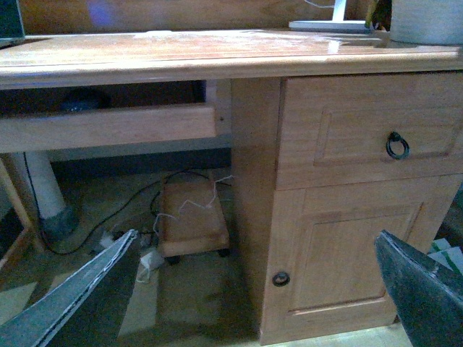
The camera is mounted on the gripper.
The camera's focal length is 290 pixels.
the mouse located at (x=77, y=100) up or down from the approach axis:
down
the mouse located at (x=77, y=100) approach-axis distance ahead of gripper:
31 cm
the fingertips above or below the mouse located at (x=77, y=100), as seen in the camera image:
below
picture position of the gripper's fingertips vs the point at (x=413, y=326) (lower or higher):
higher
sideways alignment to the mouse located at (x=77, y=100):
left: 22 cm
